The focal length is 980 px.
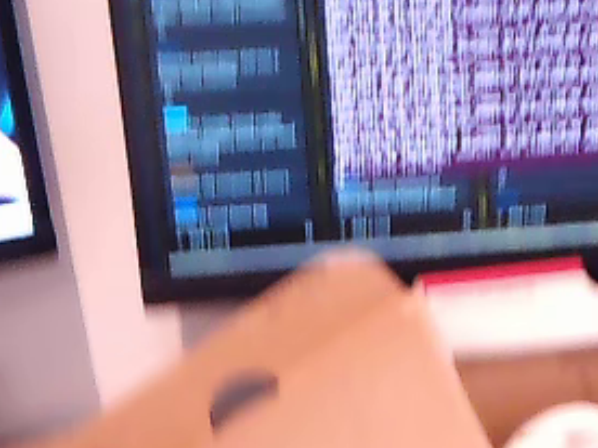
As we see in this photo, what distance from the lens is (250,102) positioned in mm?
486

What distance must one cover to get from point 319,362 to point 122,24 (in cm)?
18.4

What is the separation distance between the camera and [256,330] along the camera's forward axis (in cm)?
48.9

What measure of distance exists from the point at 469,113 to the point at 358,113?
0.055 m

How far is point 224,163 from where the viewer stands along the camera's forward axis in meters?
0.490

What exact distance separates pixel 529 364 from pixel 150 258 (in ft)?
0.648

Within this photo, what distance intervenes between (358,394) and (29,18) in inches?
11.55

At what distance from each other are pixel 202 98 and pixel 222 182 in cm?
4.1

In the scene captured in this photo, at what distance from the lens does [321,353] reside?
48.2cm

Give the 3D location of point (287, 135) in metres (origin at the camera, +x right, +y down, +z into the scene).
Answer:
(-0.005, -0.043, 0.488)

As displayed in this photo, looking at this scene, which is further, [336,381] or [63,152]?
[63,152]

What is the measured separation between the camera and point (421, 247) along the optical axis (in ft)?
1.623

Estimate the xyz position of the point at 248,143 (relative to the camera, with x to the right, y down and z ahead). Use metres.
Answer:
(-0.024, -0.039, 0.489)

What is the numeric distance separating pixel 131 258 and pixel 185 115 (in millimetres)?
151

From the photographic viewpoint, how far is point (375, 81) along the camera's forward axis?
0.485 m

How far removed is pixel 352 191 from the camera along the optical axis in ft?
1.612

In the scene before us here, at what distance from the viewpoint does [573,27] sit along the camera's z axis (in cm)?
48.3

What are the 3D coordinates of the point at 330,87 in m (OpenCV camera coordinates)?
(0.016, -0.066, 0.485)

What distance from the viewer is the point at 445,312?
476 mm

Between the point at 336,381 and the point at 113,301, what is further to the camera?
the point at 113,301
